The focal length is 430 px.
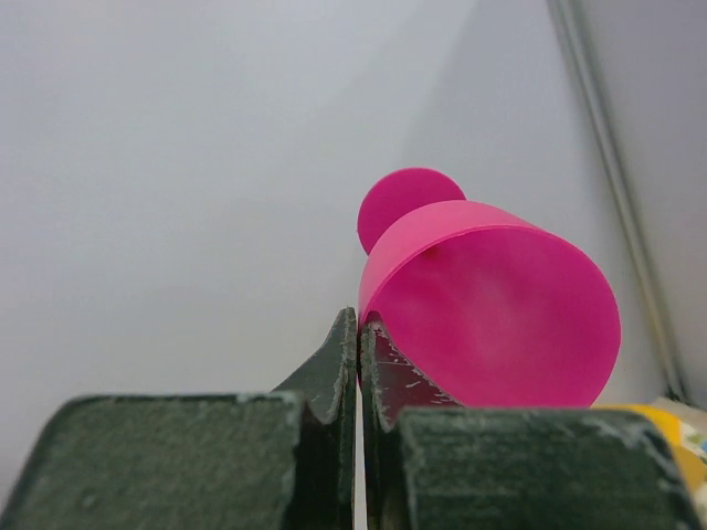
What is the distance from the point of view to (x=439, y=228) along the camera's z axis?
5.29 inches

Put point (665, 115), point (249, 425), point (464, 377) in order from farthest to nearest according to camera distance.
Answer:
point (665, 115) > point (464, 377) > point (249, 425)

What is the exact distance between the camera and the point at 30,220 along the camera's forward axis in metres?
0.543

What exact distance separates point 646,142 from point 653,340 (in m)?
0.373

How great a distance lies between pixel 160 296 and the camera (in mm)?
588

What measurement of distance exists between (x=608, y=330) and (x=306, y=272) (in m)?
0.527

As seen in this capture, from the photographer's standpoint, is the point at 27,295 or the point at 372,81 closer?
the point at 27,295

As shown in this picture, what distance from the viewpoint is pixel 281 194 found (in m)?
0.631

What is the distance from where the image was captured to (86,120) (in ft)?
1.841

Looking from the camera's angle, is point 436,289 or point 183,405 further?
point 436,289

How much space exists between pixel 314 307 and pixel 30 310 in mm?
367

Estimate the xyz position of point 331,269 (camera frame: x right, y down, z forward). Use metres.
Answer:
(-0.041, 0.006, 0.653)

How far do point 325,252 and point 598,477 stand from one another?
2.045 ft

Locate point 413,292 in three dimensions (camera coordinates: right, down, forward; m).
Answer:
(0.025, 0.012, 0.202)

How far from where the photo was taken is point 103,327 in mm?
568

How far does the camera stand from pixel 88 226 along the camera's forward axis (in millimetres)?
562

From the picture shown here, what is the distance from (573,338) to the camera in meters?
0.154
